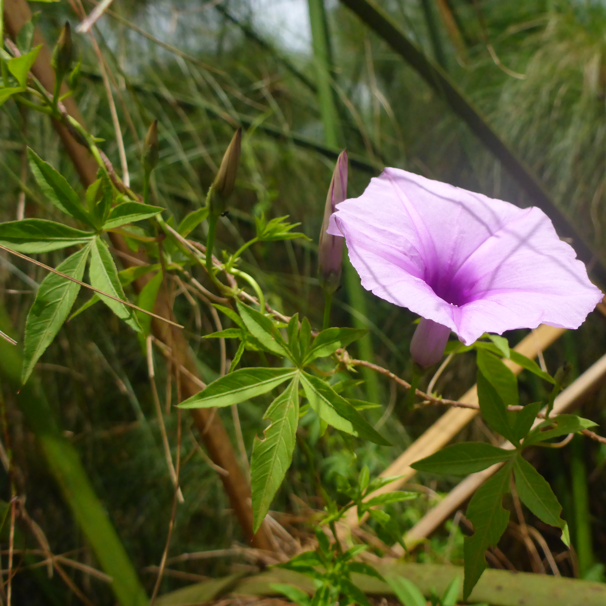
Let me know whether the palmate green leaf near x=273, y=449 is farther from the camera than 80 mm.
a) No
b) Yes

b)

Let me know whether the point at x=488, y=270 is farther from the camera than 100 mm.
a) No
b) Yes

b)

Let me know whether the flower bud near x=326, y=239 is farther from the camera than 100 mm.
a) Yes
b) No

a)

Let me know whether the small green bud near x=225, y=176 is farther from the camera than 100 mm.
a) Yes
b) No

a)

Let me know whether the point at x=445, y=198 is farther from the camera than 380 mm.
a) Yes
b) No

b)

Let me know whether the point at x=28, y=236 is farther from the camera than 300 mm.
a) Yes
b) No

b)

